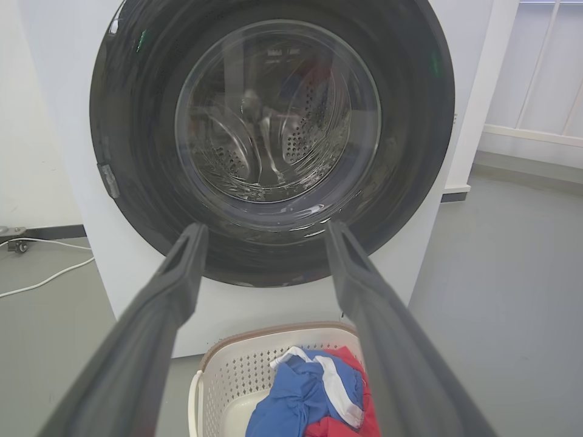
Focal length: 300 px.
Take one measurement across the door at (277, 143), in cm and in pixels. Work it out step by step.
Physical size ≈ 48.8 cm
Opposite edges: (93, 143), (446, 143)
Size in the image = 446 - 93 = 353 px
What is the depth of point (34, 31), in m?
0.326
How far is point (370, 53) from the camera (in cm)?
38.6
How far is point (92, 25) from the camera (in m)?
0.335
